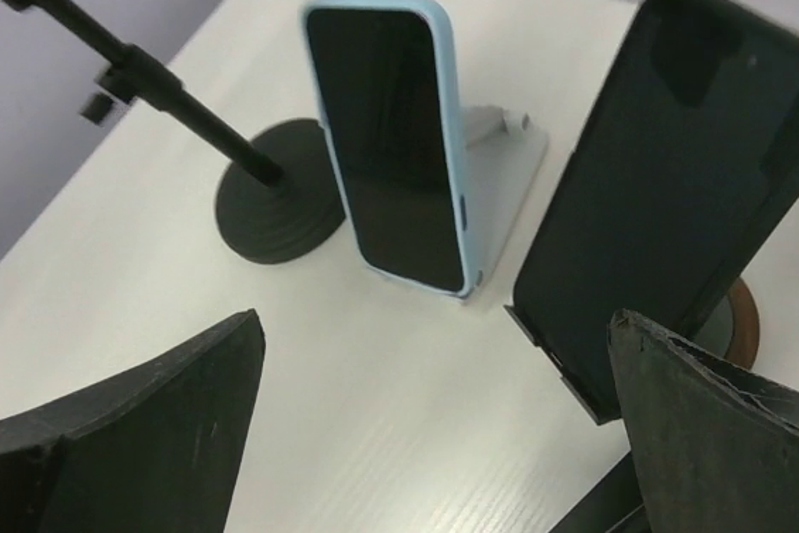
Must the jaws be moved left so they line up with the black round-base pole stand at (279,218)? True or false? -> True
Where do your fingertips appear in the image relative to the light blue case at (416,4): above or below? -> Below
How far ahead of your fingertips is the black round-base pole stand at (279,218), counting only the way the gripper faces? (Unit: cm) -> 19.3 cm
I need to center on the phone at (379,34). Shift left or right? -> Left
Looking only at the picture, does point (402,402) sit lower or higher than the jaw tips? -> Lower
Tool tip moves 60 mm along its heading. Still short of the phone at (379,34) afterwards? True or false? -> True
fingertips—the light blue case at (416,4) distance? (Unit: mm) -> 144 mm
